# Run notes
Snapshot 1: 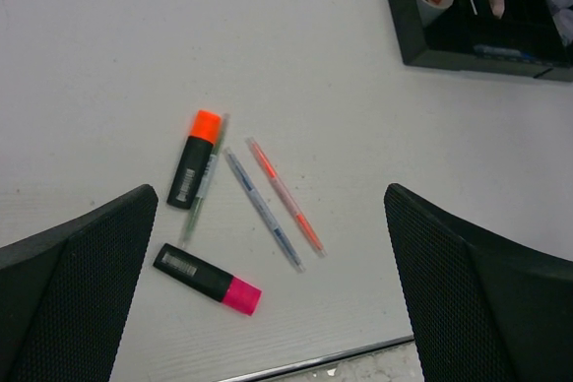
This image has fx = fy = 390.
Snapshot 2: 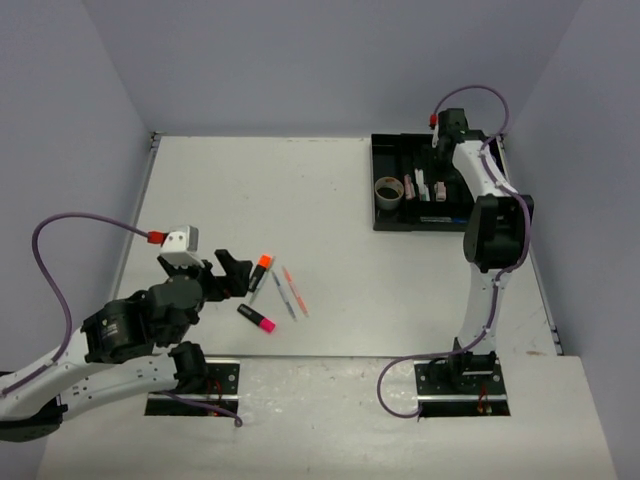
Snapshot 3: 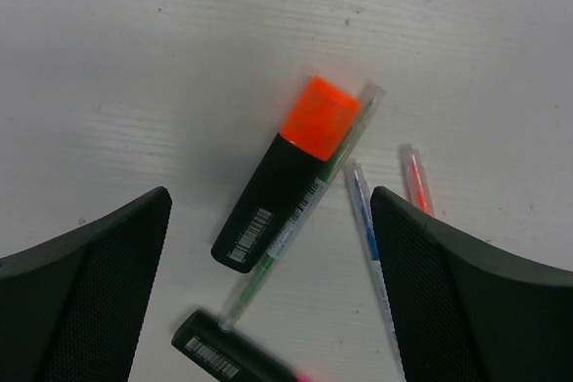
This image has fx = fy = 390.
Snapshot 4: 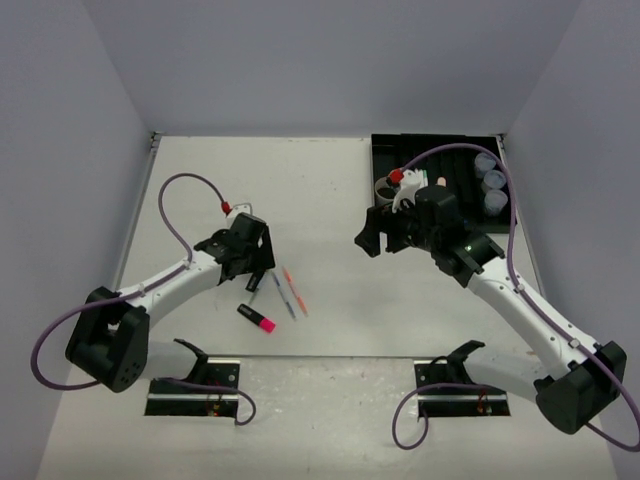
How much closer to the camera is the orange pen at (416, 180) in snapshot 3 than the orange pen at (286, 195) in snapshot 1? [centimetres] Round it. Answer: 22 cm
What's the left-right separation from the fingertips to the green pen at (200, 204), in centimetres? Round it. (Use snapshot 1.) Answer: Left: 8 cm
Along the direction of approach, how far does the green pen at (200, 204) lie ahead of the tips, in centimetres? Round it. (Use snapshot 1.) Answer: 14 cm
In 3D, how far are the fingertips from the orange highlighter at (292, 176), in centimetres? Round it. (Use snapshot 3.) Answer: 3 cm
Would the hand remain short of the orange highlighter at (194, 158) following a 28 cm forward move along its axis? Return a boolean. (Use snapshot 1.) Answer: False
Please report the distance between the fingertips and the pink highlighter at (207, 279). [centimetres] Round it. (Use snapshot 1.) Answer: 23 cm
